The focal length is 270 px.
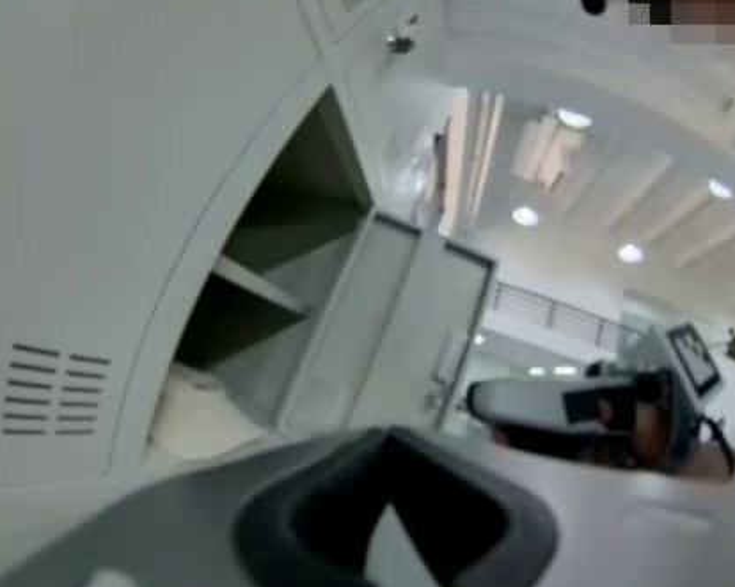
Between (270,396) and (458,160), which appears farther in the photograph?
(458,160)

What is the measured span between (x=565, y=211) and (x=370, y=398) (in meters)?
6.179

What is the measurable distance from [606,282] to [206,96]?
7.374m

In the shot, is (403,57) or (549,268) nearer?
(403,57)

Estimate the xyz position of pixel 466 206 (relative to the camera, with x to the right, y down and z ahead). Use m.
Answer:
(2.181, -1.956, 5.565)

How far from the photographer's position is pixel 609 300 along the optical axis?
4.820 metres

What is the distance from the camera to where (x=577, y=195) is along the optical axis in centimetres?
408.9

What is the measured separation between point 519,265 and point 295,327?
6.093 metres

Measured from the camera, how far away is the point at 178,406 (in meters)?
0.247

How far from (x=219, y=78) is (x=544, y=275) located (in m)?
6.518

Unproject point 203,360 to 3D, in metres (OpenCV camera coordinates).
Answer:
(-0.349, 0.142, 0.515)

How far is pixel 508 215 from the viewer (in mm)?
5364

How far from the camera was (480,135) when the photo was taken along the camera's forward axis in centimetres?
379.5

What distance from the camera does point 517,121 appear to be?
3403mm

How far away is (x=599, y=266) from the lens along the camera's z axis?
4958mm

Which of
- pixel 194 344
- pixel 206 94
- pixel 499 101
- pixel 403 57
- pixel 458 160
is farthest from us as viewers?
pixel 458 160

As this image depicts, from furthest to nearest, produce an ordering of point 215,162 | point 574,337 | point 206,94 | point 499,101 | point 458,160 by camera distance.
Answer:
point 574,337
point 458,160
point 499,101
point 215,162
point 206,94

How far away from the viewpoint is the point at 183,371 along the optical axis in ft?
1.059

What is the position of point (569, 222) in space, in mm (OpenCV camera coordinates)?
(4327, -1557, 4786)

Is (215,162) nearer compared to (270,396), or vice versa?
(215,162)

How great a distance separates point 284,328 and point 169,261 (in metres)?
0.334

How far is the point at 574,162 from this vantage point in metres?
3.524

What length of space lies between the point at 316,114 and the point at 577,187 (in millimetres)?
5623
